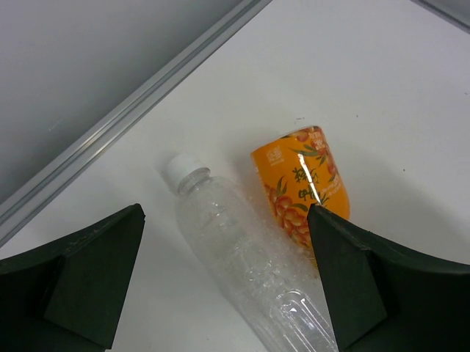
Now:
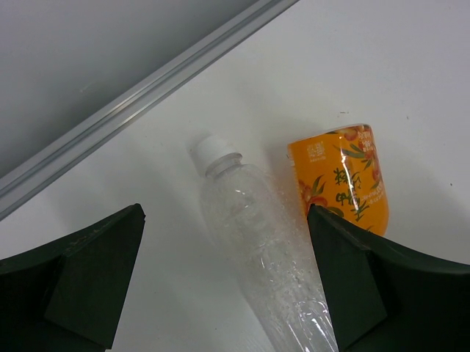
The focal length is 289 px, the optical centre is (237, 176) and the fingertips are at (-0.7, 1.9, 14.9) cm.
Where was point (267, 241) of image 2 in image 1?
[241, 243]
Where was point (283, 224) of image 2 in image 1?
[254, 226]
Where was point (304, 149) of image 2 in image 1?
[264, 155]
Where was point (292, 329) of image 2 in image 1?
[276, 322]
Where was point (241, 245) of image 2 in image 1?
[219, 251]
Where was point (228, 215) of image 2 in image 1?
[203, 226]
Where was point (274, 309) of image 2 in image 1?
[257, 306]
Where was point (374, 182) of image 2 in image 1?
[331, 176]
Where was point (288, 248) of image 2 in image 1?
[261, 247]
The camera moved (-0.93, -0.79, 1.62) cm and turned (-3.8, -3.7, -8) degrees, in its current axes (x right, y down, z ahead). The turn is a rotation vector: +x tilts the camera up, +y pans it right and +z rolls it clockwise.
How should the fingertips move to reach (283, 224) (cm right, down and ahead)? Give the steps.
In image 1: (254, 226)
Lens distortion: small
With the camera's turn undone = (254, 226) rotated by (3.8, 3.7, 8) degrees = (267, 210)
Shift in x = 267 − 283 = -16 px
Pixels from centre = 267 − 237 = 30 px
Depth = (focal length × move right − pixels from centre × move ahead) / shift = (289 × (-0.93) − 30 × 1.62) / (-16) = (-268.77 − 48.6) / (-16) = -317.37 / (-16) = 19.8 cm
Right of the camera = (x − centre x) × depth / focal length = (283 − 237) × 19.8 / 289 = 3.2 cm
Down from the camera = (y − centre y) × depth / focal length = (224 − 176) × 19.8 / 289 = 3.3 cm
Offset = (right, down, depth) − fingertips = (3.2, 3.3, 19.8) − (-0.7, 1.9, 14.9) = (3.9, 1.4, 4.9) cm
Is that point where the fingertips would close? no
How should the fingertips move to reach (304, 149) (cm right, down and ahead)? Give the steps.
In image 1: (264, 155)
Lens distortion: small
With the camera's turn undone = (264, 155) rotated by (3.8, 3.7, 8) degrees = (287, 141)
Shift in x = 287 − 304 = -17 px
Pixels from centre = 287 − 237 = 50 px
Depth = (focal length × move right − pixels from centre × move ahead) / shift = (289 × (-0.93) − 50 × 1.62) / (-17) = (-268.77 − 81) / (-17) = -349.77 / (-17) = 20.6 cm
Right of the camera = (x − centre x) × depth / focal length = (304 − 237) × 20.6 / 289 = 4.8 cm
Down from the camera = (y − centre y) × depth / focal length = (149 − 176) × 20.6 / 289 = -1.9 cm
Offset = (right, down, depth) − fingertips = (4.8, -1.9, 20.6) − (-0.7, 1.9, 14.9) = (5.5, -3.8, 5.7) cm
Is that point where the fingertips would close? no
